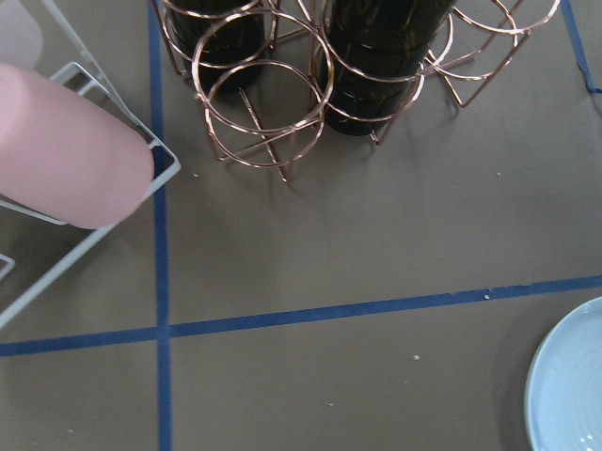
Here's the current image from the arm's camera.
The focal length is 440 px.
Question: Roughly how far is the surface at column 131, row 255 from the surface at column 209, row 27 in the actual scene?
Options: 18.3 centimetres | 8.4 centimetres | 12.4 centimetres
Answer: 18.3 centimetres

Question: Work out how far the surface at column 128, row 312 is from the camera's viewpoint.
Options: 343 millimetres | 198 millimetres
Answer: 343 millimetres

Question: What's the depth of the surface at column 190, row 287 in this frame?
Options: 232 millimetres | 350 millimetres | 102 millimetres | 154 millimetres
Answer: 350 millimetres

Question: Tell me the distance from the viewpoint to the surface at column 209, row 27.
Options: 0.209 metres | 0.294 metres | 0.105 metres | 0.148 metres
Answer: 0.294 metres

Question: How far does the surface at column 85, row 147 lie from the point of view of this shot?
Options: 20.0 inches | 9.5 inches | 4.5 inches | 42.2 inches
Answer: 9.5 inches

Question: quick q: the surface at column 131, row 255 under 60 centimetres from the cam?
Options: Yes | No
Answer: Yes

